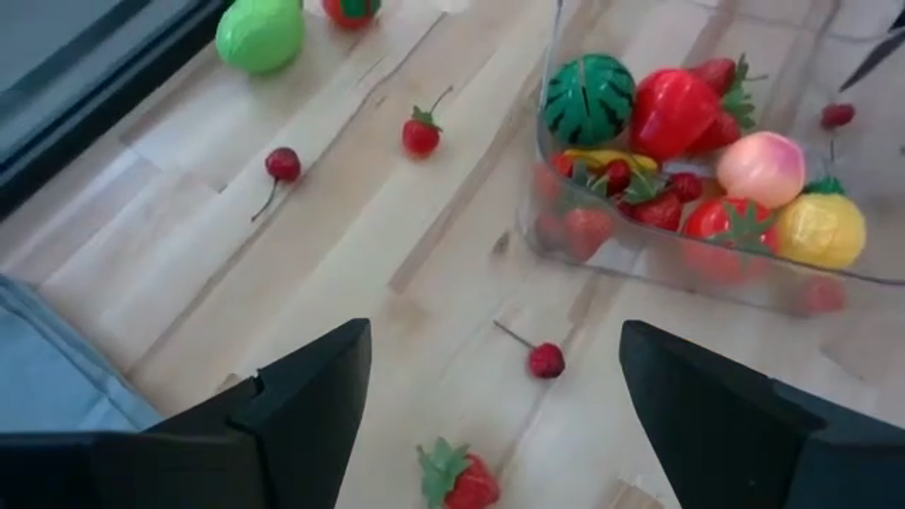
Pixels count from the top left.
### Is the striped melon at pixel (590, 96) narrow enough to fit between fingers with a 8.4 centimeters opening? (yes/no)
yes

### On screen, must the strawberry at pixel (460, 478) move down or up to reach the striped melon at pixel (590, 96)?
up

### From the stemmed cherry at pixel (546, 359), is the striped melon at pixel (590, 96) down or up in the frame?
up

